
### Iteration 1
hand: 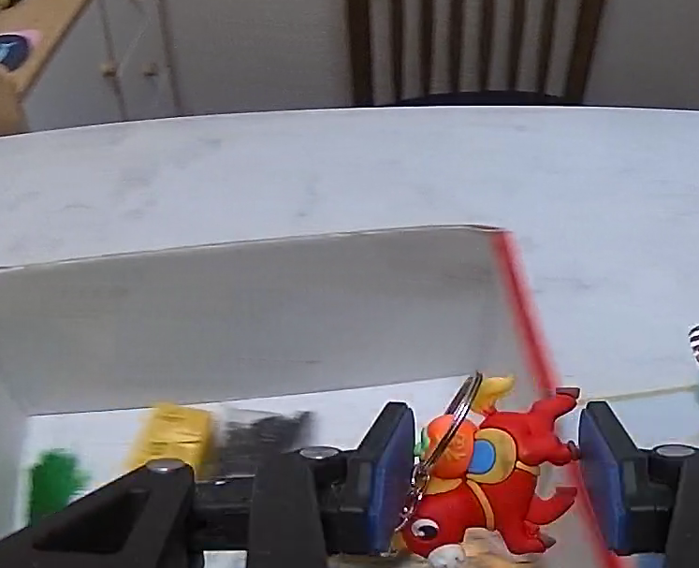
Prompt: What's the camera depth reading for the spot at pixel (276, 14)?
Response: 118.3 cm.

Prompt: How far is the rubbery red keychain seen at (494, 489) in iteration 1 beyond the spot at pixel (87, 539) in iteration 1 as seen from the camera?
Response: 6.0 cm.

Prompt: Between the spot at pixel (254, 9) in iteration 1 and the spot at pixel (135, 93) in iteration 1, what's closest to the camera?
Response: The spot at pixel (135, 93) in iteration 1.


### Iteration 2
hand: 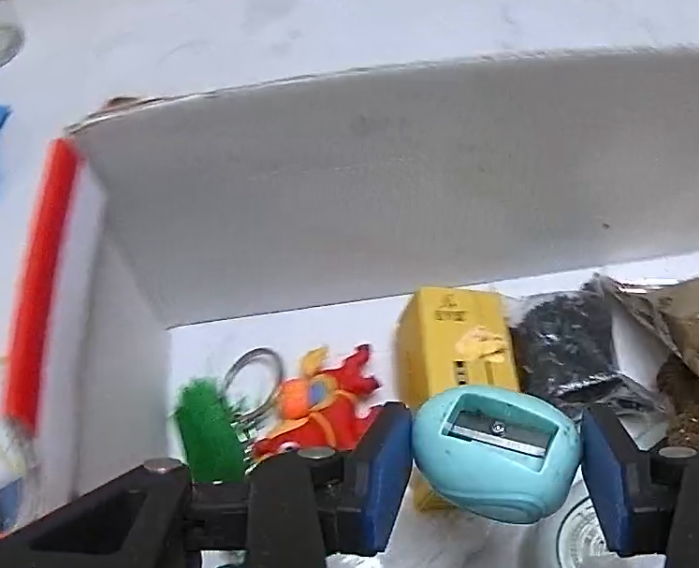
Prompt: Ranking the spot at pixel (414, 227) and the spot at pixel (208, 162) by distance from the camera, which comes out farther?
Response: The spot at pixel (414, 227).

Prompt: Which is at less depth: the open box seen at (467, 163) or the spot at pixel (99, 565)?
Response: The spot at pixel (99, 565).

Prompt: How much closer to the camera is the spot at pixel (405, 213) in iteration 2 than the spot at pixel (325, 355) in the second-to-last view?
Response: 12.6 cm.

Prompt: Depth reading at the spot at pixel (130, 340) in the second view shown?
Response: 23.8 cm.

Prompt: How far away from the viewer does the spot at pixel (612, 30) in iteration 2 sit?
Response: 37.4 cm.

